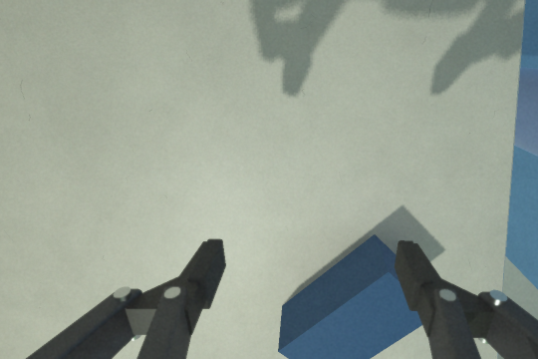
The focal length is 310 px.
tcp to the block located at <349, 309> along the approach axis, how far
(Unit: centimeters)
4.2 centimeters ahead.
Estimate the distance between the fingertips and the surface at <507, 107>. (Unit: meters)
Around 0.152 meters to the surface at <507, 107>.
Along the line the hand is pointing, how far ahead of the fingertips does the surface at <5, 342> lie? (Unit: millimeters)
About 75 millimeters.
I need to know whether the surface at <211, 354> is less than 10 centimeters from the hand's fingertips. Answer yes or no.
no
